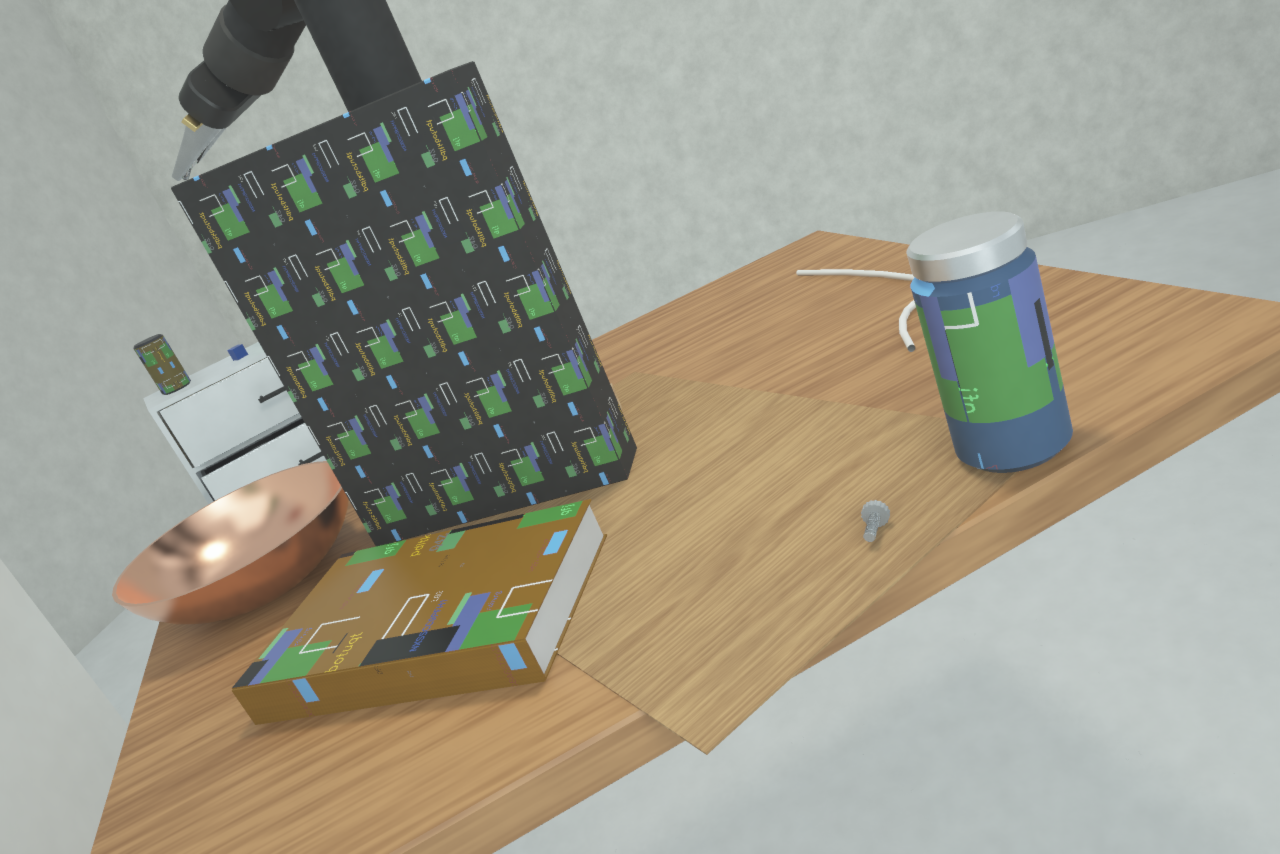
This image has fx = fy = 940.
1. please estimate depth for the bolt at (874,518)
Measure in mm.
483
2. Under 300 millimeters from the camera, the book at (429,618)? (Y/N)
N.
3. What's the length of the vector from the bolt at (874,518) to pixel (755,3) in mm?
2948
